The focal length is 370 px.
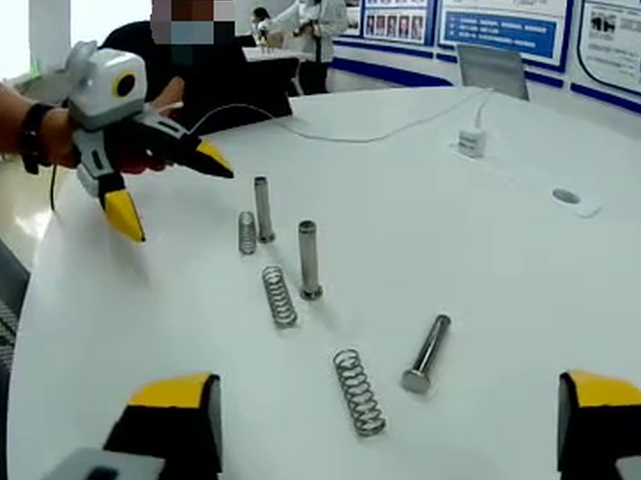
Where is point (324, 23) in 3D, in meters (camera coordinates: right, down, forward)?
(-0.028, -1.474, 2.263)

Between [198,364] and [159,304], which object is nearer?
[198,364]

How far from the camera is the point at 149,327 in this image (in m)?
0.241

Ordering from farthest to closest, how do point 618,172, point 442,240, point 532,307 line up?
point 618,172
point 442,240
point 532,307

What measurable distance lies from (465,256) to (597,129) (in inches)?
29.72

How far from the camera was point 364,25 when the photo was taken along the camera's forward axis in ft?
11.043

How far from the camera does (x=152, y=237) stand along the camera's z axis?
0.340m

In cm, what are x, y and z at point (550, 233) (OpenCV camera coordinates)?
(22.9, -0.2, 32.5)

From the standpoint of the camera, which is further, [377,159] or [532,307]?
[377,159]

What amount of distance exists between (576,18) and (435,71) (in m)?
1.339

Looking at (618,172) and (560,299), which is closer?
(560,299)

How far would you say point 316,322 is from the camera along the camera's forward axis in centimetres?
24.7

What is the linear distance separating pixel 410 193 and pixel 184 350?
29.4 cm

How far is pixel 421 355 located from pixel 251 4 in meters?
4.656

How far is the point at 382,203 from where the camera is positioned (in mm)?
389

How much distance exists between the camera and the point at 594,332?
20.9 centimetres

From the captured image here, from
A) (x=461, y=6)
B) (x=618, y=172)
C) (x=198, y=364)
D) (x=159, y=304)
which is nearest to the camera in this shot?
(x=198, y=364)

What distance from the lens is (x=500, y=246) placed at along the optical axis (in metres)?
0.311

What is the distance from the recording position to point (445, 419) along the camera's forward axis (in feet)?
0.577

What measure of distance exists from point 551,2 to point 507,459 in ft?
8.008

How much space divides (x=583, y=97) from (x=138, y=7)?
4186mm

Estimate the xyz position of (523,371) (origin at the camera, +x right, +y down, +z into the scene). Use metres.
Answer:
(0.120, 0.085, 0.194)

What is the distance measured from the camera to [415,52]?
282.6 centimetres
